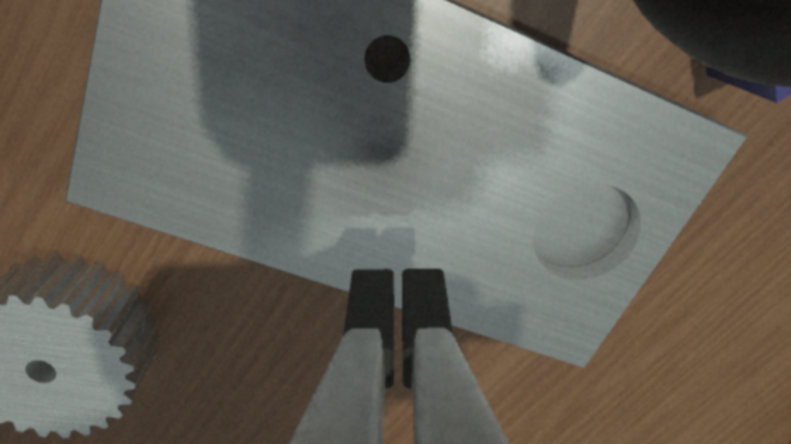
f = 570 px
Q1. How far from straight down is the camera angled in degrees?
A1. 26 deg

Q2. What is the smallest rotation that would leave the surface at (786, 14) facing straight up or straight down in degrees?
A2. 84 deg

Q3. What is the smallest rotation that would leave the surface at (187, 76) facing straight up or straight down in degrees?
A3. 0 deg

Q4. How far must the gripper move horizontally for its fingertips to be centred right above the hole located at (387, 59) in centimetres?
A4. 3.6 cm

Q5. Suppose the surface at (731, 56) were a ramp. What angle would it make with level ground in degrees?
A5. 88 deg

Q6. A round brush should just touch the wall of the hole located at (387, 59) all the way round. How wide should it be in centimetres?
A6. 1.0 cm

